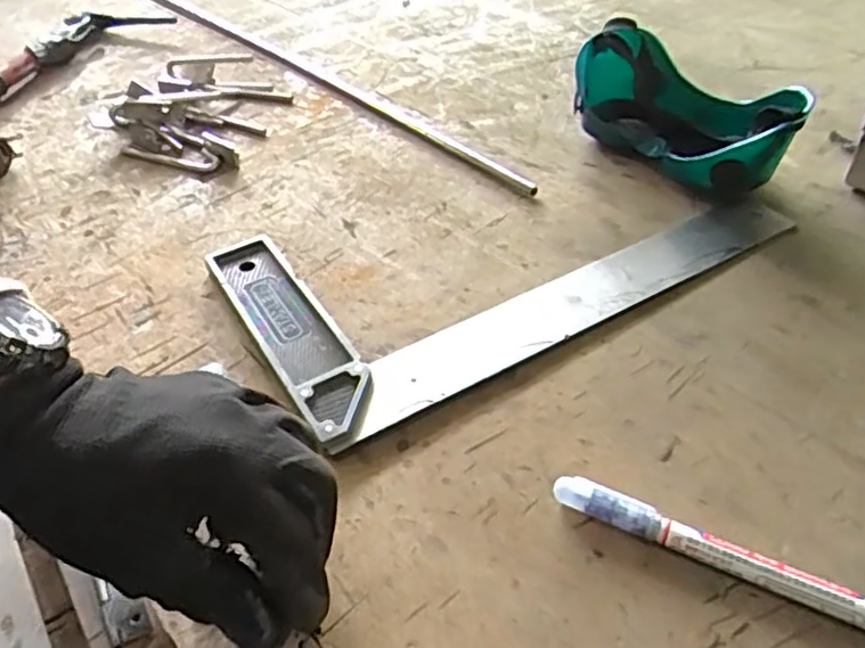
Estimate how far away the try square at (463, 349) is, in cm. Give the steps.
Edge pixels: (321, 445), (791, 218)
Physical size: about 34.9 cm
Size in pixels = sqrt((791 - 321)^2 + (445 - 218)^2) = 522 px
Focal length: about 720 px
Depth = focal length * physical size / size in pixels = 720 * 34.9 / 522 = 48.1 cm
